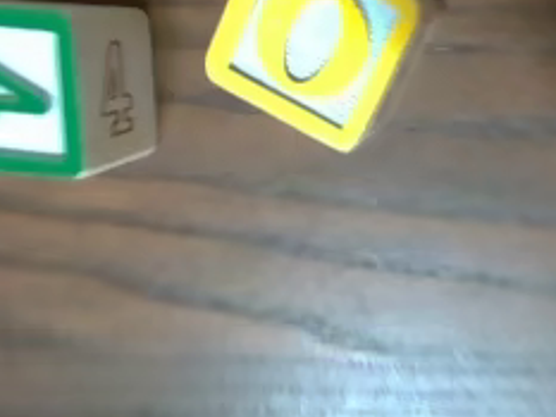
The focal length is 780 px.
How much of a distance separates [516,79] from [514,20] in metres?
0.012

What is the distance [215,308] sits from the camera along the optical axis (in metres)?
0.189

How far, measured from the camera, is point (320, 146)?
0.563 feet

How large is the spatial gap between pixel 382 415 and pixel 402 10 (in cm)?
9.8

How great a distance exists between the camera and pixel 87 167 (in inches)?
6.16

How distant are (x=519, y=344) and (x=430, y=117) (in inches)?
2.16

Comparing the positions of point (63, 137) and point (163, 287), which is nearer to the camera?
point (63, 137)

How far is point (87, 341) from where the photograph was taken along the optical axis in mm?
201

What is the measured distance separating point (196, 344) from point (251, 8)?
0.087 meters

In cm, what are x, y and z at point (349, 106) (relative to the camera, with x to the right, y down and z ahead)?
(1.3, -1.8, 13.7)

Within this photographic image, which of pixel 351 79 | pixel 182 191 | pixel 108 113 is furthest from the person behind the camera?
pixel 182 191

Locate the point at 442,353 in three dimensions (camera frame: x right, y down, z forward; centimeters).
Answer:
(3.8, 3.4, 17.4)

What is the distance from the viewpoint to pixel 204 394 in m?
0.196

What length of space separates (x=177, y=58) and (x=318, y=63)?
0.161ft

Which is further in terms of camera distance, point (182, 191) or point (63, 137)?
point (182, 191)

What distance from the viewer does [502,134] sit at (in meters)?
0.159

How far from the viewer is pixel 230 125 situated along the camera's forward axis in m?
0.176

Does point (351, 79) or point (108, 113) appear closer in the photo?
point (351, 79)

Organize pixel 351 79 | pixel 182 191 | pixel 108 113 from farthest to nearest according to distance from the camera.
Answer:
pixel 182 191
pixel 108 113
pixel 351 79

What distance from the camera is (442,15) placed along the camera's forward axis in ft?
0.516

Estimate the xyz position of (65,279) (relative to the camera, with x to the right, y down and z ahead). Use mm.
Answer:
(-49, 18, 199)

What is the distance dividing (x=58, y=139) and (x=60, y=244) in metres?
0.048

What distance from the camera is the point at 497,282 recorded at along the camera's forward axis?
0.546 ft
